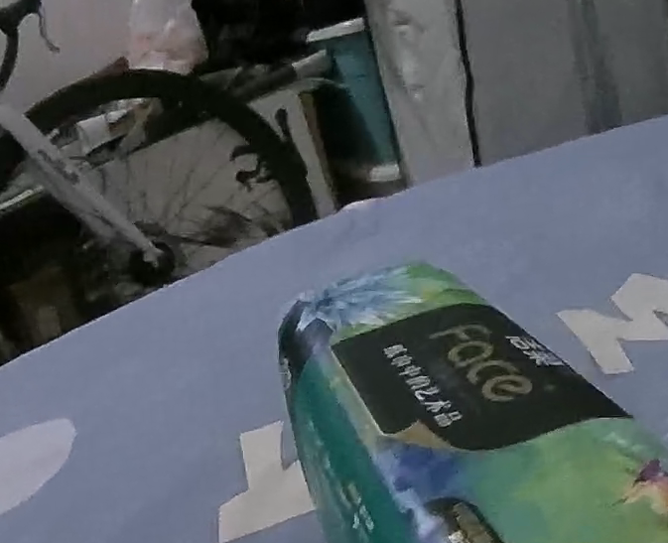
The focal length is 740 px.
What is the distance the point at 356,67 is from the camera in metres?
1.332

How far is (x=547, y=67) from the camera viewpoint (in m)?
0.894

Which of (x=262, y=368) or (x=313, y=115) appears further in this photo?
(x=313, y=115)

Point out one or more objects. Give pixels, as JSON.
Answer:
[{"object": "green tissue pack", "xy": [505, 477]}]

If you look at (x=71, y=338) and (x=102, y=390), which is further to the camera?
(x=71, y=338)

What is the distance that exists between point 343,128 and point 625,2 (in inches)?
24.72

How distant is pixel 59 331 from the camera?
1.229m

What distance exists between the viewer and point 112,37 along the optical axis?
4.553ft

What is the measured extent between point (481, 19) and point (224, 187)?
0.545m

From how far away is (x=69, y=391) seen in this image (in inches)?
17.53

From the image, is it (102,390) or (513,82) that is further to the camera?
(513,82)

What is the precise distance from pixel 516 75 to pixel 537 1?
0.330 feet

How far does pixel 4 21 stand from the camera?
1153 mm

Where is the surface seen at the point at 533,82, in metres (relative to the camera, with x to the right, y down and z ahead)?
(0.240, -0.245, 0.901)

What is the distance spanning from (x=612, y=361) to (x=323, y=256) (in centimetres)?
25.5

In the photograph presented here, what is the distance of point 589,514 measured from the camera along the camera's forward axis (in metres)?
0.092

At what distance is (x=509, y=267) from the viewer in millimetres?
412

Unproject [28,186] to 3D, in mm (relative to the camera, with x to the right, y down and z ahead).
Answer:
(-471, -143, 1060)
